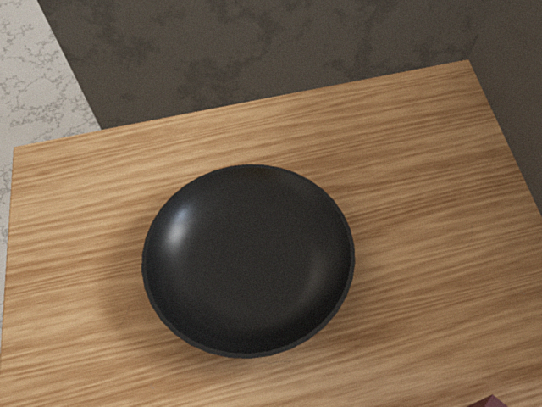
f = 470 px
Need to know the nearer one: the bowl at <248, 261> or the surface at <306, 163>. The bowl at <248, 261>.
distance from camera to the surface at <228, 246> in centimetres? 34.0 cm.
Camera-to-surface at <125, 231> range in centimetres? 35.2 cm.
